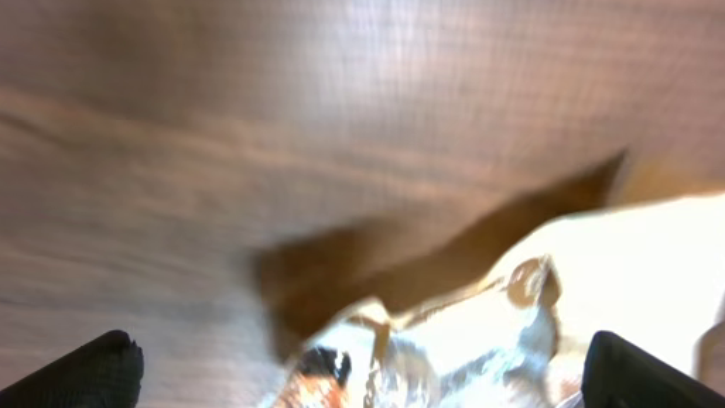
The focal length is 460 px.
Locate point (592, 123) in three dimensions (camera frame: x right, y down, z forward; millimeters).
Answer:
(93, -33, 185)

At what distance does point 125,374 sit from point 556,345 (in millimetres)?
154

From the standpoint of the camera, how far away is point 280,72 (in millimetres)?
156

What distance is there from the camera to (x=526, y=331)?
0.179m

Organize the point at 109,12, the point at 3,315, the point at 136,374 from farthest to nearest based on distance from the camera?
the point at 3,315 > the point at 109,12 > the point at 136,374

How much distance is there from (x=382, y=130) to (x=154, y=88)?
0.080 metres

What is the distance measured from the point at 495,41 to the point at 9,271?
19.5 cm

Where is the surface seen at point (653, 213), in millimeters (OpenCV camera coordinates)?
(116, 4, 184)

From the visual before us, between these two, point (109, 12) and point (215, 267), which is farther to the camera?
point (215, 267)

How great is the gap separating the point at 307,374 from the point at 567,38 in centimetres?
15.7

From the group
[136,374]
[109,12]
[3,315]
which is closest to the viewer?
[136,374]

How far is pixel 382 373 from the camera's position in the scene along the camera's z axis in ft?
0.564

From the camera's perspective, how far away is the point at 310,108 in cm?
16.2

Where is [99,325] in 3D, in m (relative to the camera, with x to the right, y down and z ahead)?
(-0.101, 0.047, 0.175)

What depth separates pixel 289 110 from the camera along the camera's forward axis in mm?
161

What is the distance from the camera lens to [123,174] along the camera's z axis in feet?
0.517

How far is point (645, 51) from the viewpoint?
17.9cm

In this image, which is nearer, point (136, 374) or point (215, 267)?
point (136, 374)

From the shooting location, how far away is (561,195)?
194mm

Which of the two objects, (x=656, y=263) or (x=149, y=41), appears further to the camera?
(x=656, y=263)

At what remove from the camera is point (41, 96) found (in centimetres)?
14.5

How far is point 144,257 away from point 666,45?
0.712 feet
